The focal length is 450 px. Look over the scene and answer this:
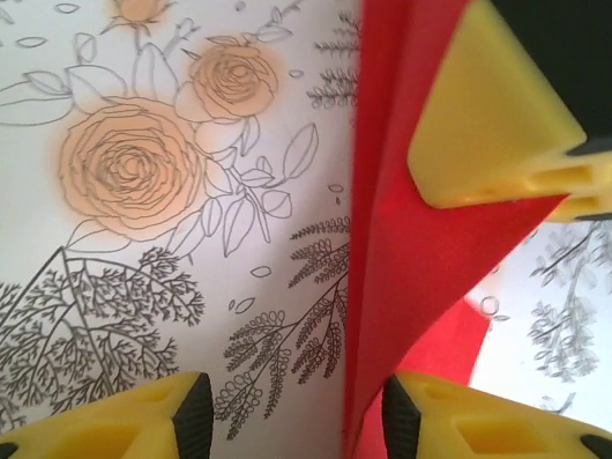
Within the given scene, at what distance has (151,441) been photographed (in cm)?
6.4

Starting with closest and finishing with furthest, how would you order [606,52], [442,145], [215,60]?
[606,52] → [442,145] → [215,60]

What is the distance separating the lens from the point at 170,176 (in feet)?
0.412

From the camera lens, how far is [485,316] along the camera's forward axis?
13.8 centimetres

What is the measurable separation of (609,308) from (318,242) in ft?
0.330

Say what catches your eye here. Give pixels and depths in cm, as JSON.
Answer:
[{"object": "paper", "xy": [412, 249], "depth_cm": 10.7}]

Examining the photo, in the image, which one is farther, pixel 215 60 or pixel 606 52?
pixel 215 60

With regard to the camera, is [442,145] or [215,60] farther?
[215,60]

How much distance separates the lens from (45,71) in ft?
0.410

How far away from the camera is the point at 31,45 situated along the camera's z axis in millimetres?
126

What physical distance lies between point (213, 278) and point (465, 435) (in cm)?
7.3

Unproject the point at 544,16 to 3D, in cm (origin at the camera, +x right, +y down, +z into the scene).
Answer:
(3.9, -3.5, 7.4)

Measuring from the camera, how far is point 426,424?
6.9cm

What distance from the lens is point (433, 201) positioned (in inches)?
4.01

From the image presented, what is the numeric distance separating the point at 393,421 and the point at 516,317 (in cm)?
7.3

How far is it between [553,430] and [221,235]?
0.289 ft

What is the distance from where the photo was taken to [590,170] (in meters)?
0.081

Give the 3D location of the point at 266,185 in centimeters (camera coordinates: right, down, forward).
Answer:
(-1.2, -1.3, 13.2)
